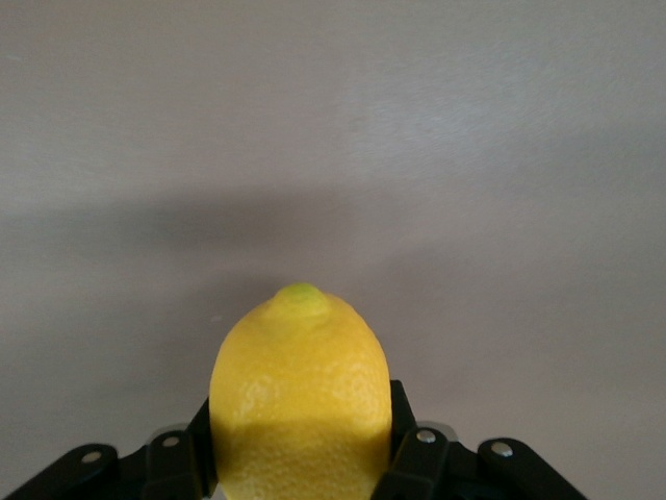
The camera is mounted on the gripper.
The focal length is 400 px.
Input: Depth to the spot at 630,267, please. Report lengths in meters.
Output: It's 0.220 m away.
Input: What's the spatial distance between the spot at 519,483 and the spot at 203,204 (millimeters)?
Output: Roughly 179 mm in a straight line.
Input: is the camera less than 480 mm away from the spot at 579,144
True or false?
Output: true
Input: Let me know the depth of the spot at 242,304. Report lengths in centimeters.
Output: About 21.9 cm from the camera.
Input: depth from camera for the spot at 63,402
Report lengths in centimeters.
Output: The depth is 22.8 cm.
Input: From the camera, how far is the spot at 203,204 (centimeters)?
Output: Roughly 20.8 cm.
